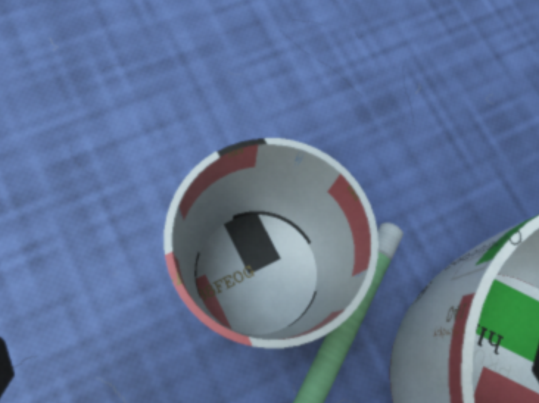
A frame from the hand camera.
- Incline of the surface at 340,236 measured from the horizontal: 86 deg
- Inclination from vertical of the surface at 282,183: 4 deg
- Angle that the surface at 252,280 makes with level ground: 0 deg
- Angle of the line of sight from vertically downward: 18 deg
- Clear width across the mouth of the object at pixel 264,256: 1.9 inches
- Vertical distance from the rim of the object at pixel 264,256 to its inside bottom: 2.1 inches
